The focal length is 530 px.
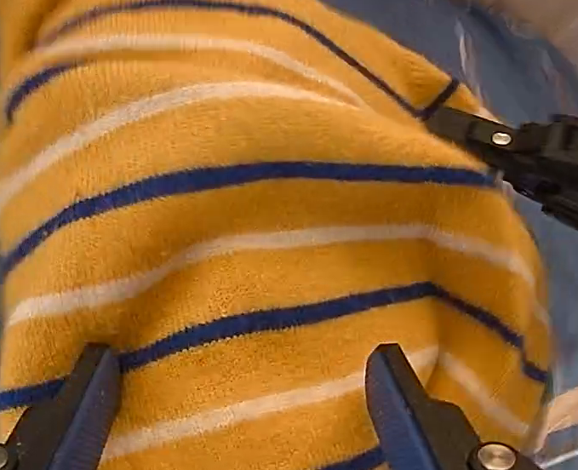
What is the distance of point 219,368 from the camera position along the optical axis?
0.125 meters

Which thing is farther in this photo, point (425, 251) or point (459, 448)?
point (425, 251)

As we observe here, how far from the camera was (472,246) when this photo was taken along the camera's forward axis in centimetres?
16.4

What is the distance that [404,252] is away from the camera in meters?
0.161

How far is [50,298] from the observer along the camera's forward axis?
0.110 m

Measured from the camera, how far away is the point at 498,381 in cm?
16.3

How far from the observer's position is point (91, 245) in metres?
0.113

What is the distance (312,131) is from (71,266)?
6.9 centimetres

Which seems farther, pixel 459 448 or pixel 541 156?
pixel 541 156

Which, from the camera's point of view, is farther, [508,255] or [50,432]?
[508,255]

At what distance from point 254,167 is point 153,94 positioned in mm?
32

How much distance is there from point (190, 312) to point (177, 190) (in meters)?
0.030

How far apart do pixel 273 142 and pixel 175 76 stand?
0.103 ft

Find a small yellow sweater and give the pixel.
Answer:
[248, 256]

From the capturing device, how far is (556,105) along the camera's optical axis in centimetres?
45.4

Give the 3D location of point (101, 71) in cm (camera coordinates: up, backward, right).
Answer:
(4.3, -12.7, -4.9)

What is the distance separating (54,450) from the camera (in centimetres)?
7.3

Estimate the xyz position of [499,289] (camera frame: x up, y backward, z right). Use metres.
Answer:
(-0.018, -0.165, 0.070)
